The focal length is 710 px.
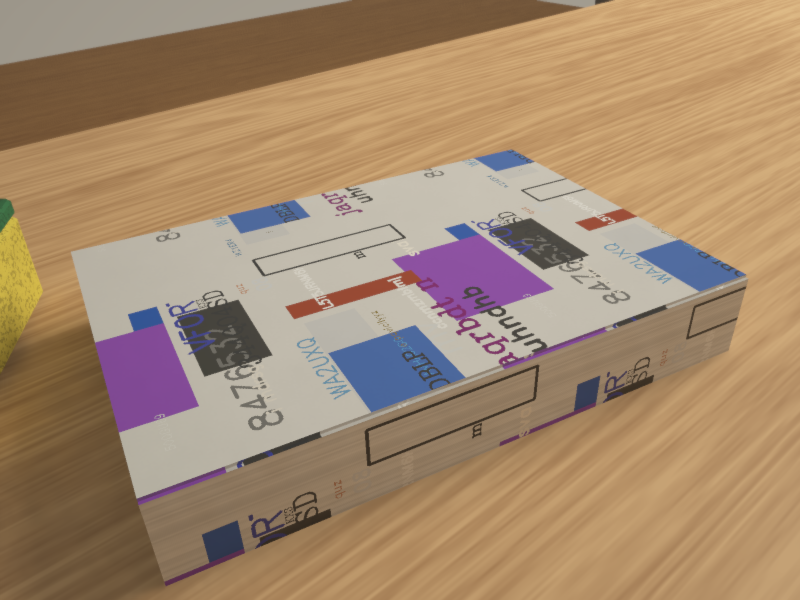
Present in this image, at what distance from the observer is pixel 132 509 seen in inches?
7.13

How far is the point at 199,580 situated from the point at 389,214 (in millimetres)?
140

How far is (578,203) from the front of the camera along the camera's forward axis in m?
0.26

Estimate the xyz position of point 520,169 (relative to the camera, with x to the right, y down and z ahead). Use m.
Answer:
(0.049, -0.053, 0.288)

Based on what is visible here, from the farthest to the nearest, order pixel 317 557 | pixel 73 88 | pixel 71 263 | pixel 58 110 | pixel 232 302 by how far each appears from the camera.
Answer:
1. pixel 73 88
2. pixel 58 110
3. pixel 71 263
4. pixel 232 302
5. pixel 317 557

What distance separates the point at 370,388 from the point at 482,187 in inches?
4.93

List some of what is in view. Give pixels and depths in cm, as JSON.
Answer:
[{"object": "book", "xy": [378, 341], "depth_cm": 19.1}]

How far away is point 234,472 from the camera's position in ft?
0.51

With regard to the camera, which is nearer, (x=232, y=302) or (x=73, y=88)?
(x=232, y=302)

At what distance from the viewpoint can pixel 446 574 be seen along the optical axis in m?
0.16

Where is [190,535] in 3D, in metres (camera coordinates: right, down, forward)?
(-0.047, 0.053, 0.158)

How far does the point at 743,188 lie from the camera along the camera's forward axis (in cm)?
33.3

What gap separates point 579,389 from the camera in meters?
0.20

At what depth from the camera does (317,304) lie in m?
0.21

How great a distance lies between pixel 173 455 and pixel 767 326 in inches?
7.68

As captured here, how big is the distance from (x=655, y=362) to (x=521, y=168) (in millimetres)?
109

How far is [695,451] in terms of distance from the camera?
192 millimetres

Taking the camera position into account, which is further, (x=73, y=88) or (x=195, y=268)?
(x=73, y=88)
